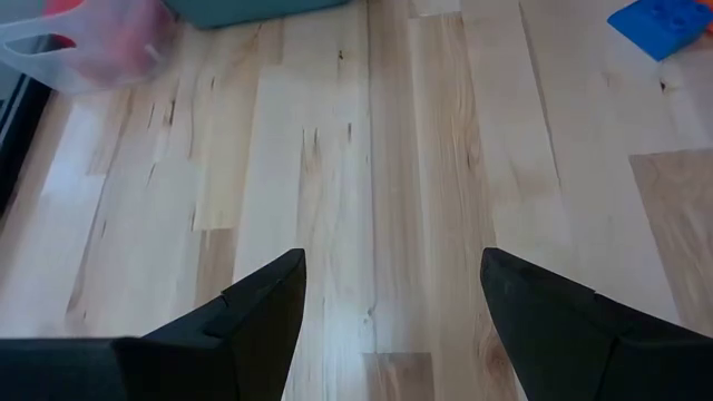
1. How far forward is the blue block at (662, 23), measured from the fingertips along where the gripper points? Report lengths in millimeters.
170 mm.
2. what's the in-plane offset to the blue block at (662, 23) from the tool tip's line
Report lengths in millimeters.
Right: 191 mm, up: 87 mm.
